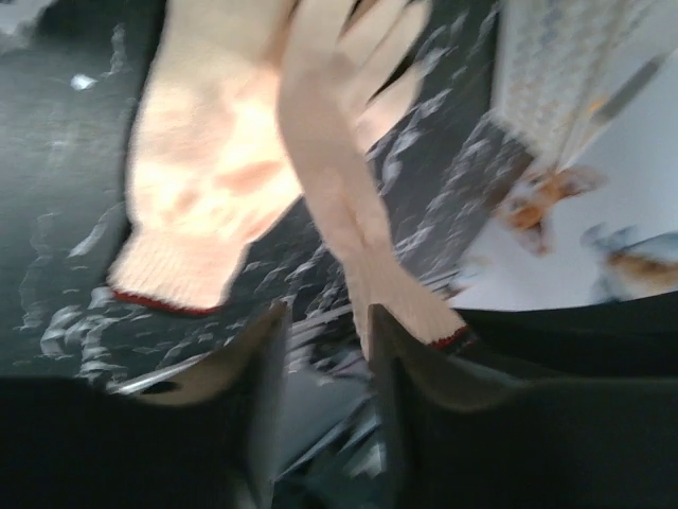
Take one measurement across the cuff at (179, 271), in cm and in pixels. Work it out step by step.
Actual span ≈ 6.3 cm
Endpoints: (115, 262), (231, 279)
Apparent span = √((231 - 115)² + (279 - 262)²) = 117 px
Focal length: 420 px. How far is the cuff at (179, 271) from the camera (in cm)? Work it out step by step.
Distance = focal length · actual span / apparent span = 420 · 6.3 / 117 = 22.6 cm
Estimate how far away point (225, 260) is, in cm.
23.0
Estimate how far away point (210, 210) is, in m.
0.211
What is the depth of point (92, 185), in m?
0.170
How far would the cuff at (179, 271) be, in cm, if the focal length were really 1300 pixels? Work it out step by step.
Distance = focal length · actual span / apparent span = 1300 · 6.3 / 117 = 70.0 cm
